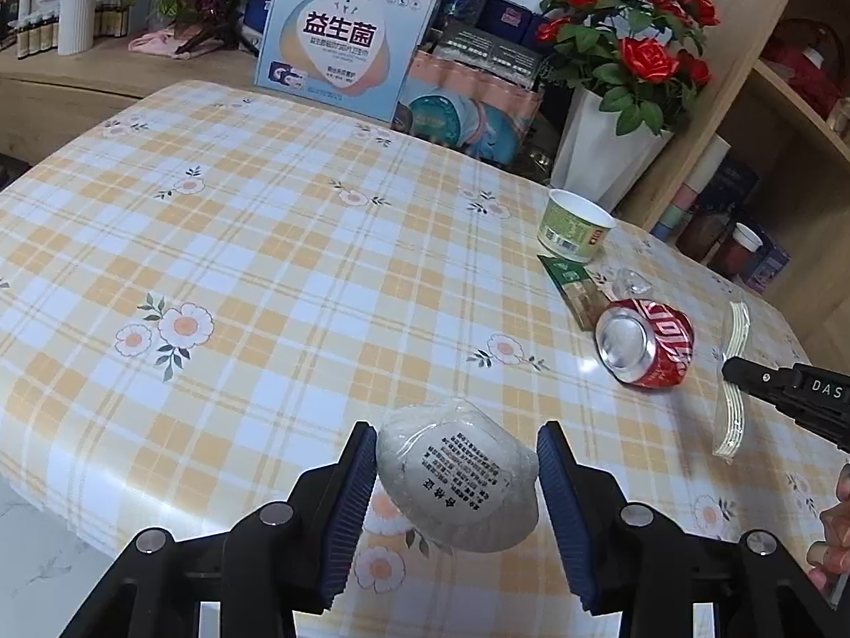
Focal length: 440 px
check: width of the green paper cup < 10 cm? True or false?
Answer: true
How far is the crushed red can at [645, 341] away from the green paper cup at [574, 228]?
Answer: 16.0 cm
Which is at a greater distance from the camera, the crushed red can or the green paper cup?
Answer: the green paper cup
